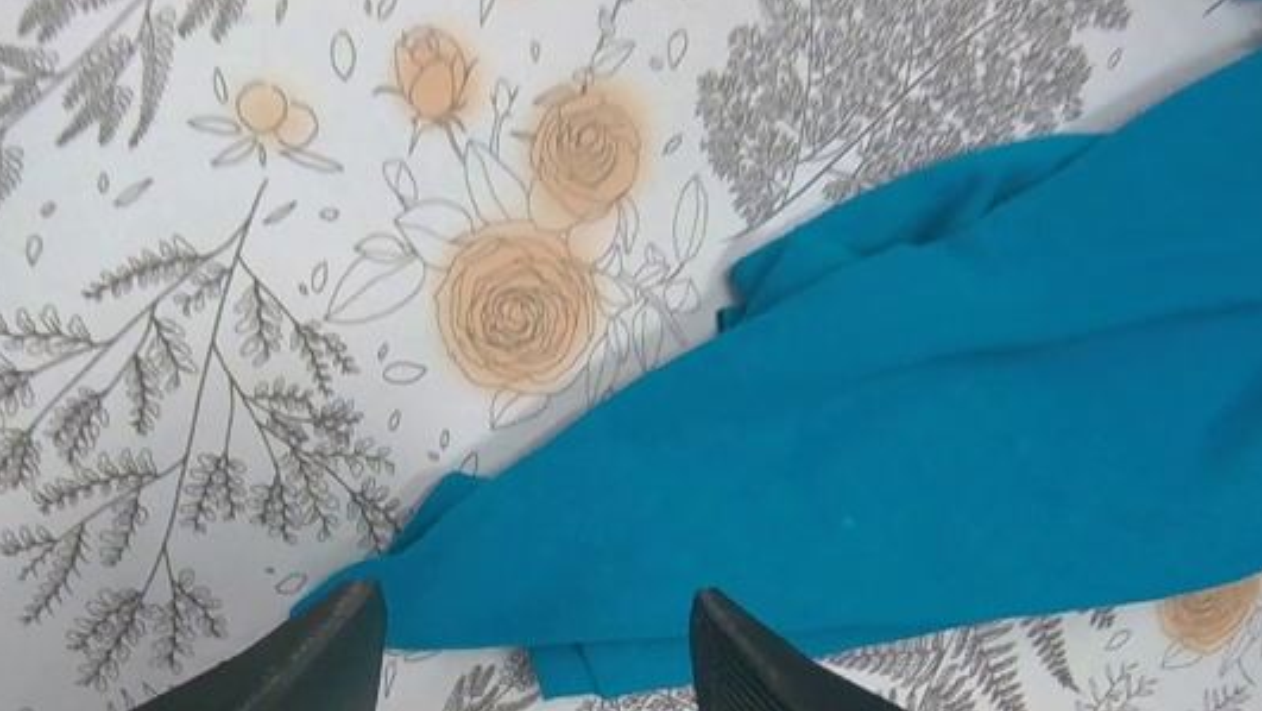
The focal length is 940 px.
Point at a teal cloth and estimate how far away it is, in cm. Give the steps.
Pixel: (1013, 388)
Edge pixels: (801, 228), (948, 627)
Size in pixels = √((948 - 801)² + (627 - 228)²) = 425 px
Actual size ≈ 11.4 cm
Depth = focal length × actual size / size in pixels = 940 × 11.4 / 425 = 25.2 cm
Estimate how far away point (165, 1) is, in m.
0.19
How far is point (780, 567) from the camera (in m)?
0.23
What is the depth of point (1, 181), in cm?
19.3
